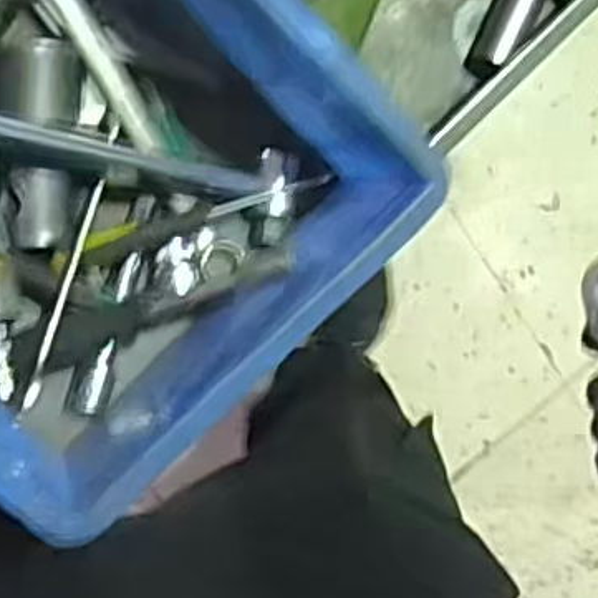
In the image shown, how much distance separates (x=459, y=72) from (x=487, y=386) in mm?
840

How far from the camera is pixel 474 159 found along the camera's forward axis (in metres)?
1.35

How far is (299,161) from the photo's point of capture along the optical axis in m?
0.55

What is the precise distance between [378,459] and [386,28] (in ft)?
0.90

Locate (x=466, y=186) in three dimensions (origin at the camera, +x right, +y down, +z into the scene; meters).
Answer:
(0.243, -0.163, 1.358)

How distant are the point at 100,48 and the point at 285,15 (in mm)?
129

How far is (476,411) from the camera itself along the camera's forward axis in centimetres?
137.1

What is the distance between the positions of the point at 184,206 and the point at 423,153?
0.499 ft

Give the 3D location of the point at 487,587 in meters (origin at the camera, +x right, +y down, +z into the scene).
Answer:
(0.112, 0.170, 0.552)

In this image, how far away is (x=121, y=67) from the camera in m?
0.52

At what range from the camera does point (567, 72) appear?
4.463 ft

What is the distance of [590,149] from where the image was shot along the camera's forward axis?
54.23 inches

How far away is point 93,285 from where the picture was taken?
0.54m

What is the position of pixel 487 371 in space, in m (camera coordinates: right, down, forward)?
(0.279, 0.107, 1.374)

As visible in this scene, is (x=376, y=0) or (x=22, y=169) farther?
(x=376, y=0)

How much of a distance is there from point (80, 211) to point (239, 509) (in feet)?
0.67

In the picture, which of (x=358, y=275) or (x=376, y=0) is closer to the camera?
(x=358, y=275)

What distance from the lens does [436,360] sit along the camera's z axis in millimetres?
1352

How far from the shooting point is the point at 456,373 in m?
1.36

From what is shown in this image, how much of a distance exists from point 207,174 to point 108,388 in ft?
0.44
